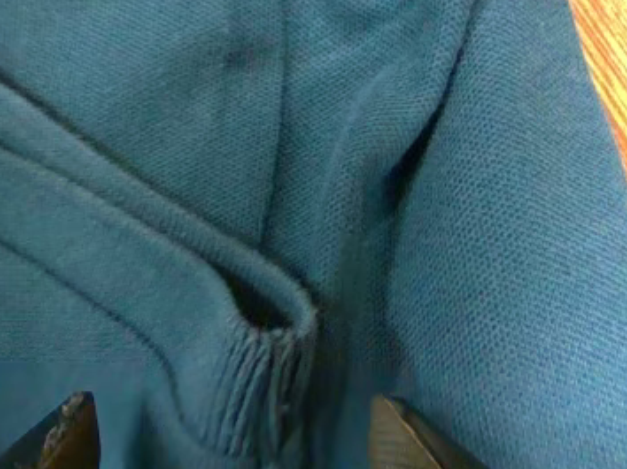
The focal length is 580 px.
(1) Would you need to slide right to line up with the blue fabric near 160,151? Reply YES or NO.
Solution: NO.
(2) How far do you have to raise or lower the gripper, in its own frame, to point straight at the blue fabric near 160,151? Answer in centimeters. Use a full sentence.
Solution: The gripper's vertical error to the blue fabric near 160,151, expressed in its own frame, is 3.4 centimeters up.
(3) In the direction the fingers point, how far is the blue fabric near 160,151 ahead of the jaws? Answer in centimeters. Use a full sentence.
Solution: In the gripper's forward direction, the gap from the tips to the blue fabric near 160,151 measures 4.0 centimeters.
